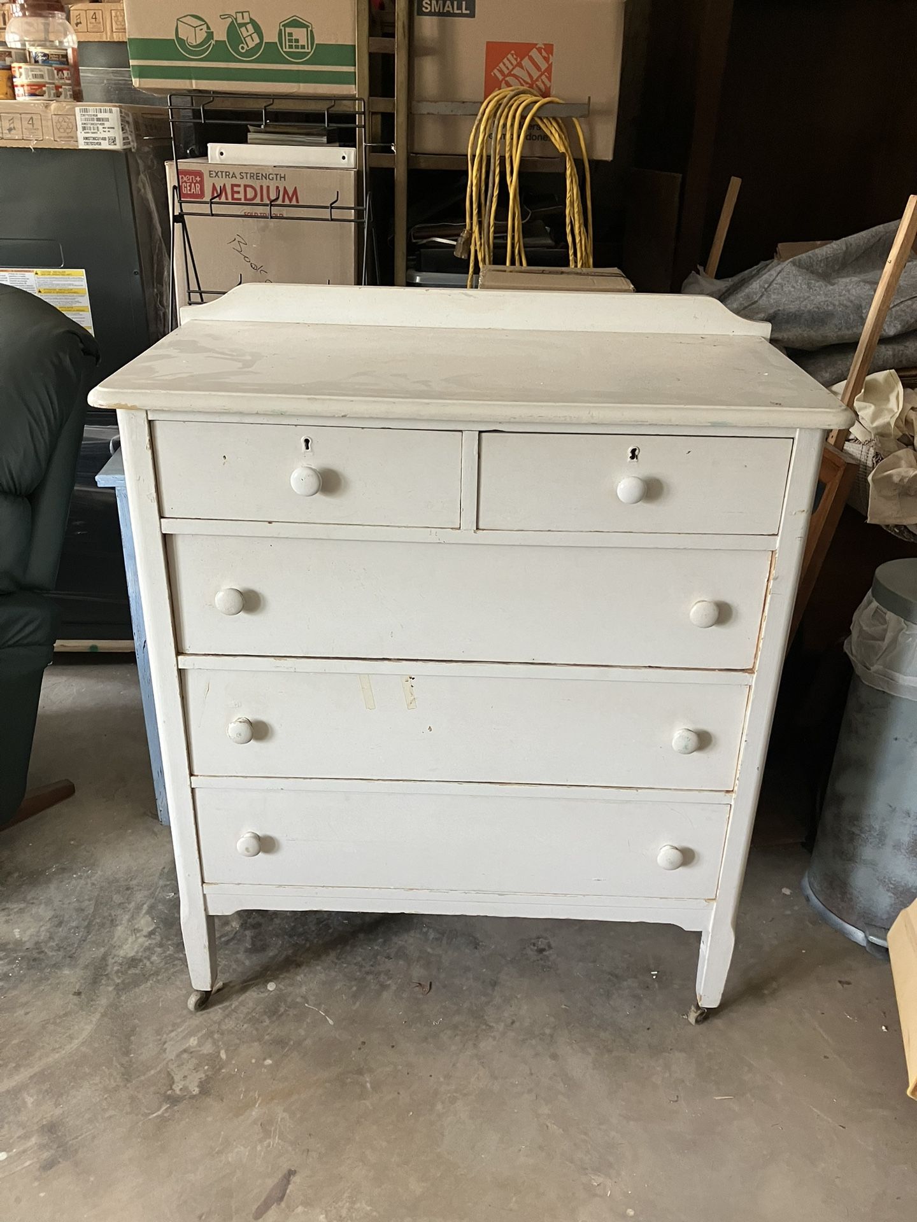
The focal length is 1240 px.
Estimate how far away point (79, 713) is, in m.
2.74
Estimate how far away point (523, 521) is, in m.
1.65
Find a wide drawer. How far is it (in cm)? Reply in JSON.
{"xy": [467, 604], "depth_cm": 170.3}
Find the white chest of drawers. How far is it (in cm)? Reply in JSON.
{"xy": [465, 597], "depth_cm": 170.0}
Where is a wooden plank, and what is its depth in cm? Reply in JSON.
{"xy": [723, 226], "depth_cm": 266.7}
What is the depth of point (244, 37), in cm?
231.3
